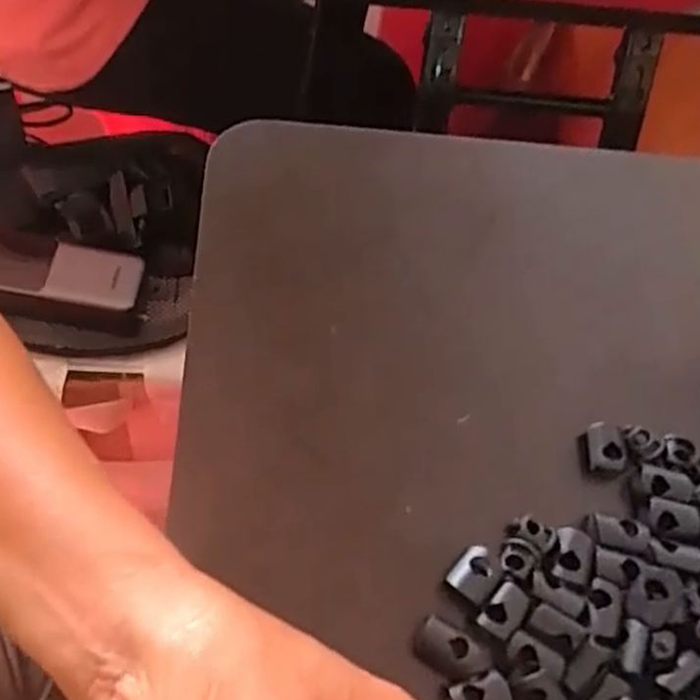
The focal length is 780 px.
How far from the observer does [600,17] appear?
0.489 meters

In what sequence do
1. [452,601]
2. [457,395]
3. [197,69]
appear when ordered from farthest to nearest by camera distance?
[197,69] > [457,395] > [452,601]

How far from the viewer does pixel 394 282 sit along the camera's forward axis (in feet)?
1.160

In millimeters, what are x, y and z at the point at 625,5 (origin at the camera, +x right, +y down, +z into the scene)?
(166, -211, 485)

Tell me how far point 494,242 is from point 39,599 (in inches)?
9.88

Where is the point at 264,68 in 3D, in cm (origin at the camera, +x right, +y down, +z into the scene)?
(-8.0, -26.0, 69.9)

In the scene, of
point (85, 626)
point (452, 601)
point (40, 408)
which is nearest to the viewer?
point (85, 626)

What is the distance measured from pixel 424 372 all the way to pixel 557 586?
0.316 feet

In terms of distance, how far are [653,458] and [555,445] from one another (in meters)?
0.037

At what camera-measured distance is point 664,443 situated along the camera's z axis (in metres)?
0.338

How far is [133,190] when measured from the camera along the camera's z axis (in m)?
0.648

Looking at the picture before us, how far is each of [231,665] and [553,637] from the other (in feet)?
0.445

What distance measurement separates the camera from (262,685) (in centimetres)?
20.4

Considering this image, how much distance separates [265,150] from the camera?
37.6 centimetres

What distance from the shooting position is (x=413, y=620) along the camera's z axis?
0.991 ft

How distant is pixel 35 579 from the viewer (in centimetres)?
23.2

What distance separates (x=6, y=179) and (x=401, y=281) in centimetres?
45.5

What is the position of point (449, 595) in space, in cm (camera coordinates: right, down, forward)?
(3.6, 9.0, 30.4)

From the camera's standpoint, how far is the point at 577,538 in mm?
314

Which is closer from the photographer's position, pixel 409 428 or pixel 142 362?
pixel 409 428

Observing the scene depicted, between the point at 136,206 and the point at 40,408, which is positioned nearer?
the point at 40,408

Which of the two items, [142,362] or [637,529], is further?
[142,362]

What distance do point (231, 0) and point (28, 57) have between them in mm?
205
